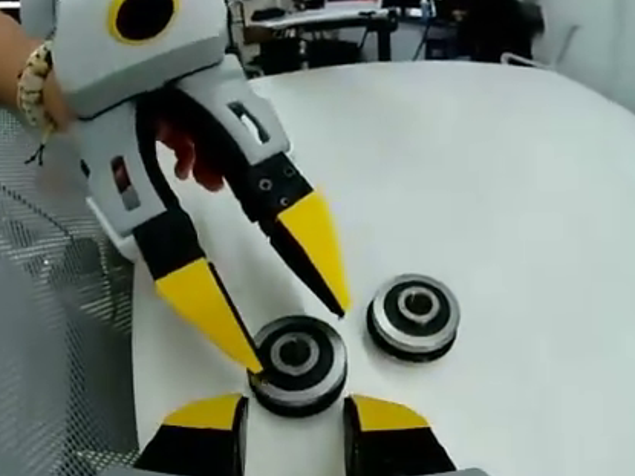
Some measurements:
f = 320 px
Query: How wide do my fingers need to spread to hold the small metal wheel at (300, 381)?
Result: Around 0.033 meters.
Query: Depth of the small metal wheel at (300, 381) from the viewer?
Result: Around 0.116 meters.
